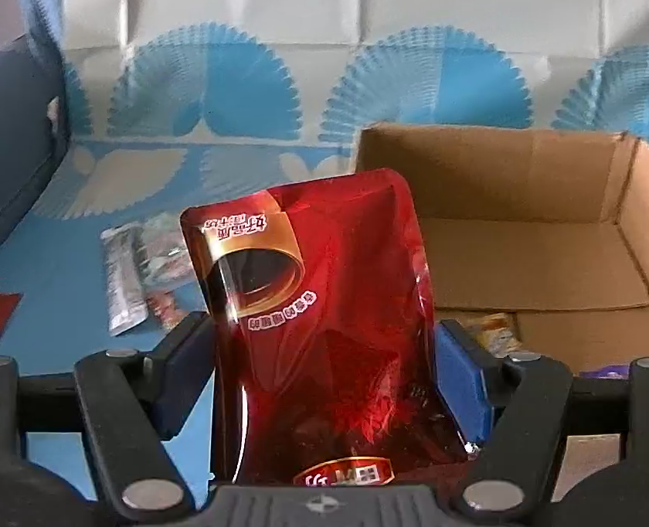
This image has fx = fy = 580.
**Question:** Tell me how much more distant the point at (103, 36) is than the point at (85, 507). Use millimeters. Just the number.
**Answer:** 662

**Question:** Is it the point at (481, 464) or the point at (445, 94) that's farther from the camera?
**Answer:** point at (445, 94)

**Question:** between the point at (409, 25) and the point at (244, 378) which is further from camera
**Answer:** point at (409, 25)

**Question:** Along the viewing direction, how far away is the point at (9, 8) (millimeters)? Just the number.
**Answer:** 912

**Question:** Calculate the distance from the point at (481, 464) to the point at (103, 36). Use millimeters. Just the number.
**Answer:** 803

